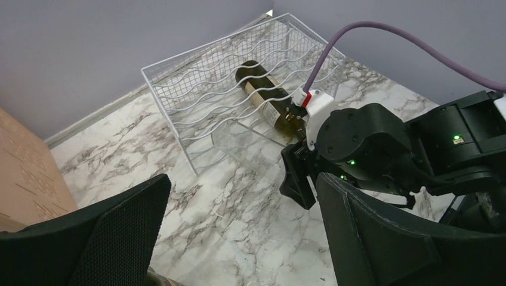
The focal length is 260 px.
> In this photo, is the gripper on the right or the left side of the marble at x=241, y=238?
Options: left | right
right
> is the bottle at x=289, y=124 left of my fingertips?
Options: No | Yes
No
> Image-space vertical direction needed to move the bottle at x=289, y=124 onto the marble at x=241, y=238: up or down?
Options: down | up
down
